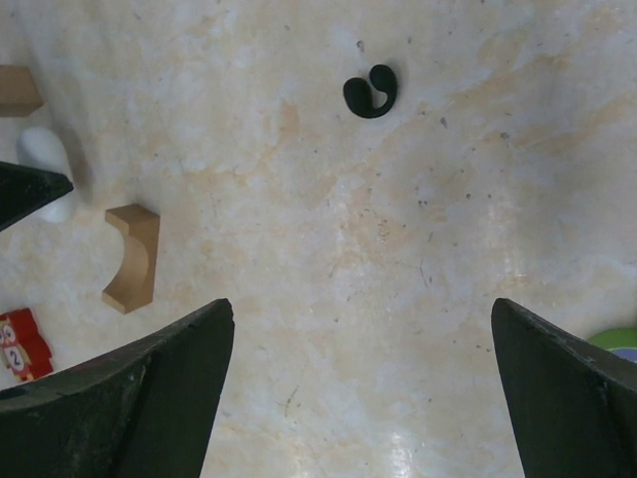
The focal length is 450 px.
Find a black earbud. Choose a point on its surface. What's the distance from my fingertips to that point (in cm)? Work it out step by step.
Where the fingertips would meet: pixel (362, 306), depth ≈ 14.9 cm
Black earbud: pixel (384, 81), depth ≈ 20.9 cm
Forward = object depth - fingertip depth = 20.9 - 14.9 = 6.0 cm
Right of the fingertips ≈ 0.9 cm
Down from the fingertips ≈ -9.7 cm
Straight-line distance = √(forward² + right² + down²) = √(6.0² + 0.9² + (-9.7)²) = 11.4 cm
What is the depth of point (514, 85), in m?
0.19
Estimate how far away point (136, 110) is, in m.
0.30
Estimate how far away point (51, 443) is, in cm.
6.2
